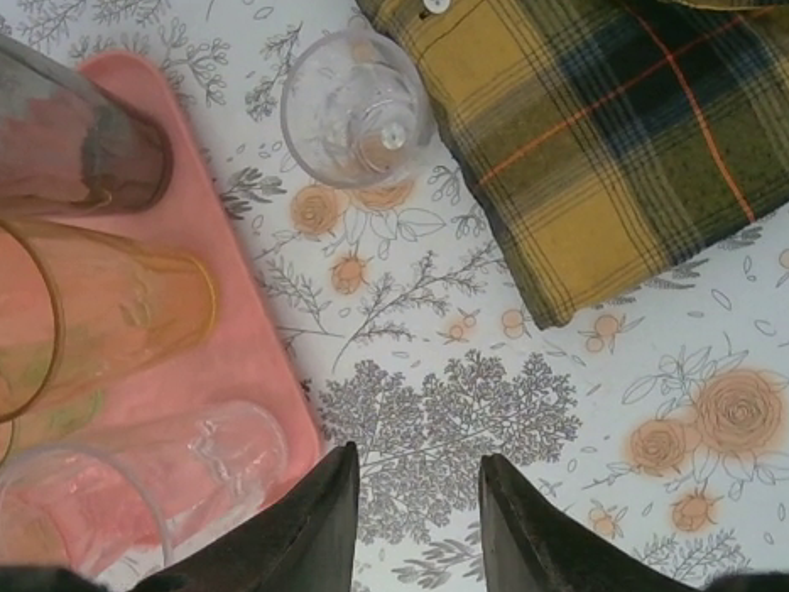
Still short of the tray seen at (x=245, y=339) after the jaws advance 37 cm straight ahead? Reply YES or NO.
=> NO
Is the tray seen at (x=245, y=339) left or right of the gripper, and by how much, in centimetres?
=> left 10.2
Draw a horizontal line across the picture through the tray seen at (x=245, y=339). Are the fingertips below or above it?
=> below
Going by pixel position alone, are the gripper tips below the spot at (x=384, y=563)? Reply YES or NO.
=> NO
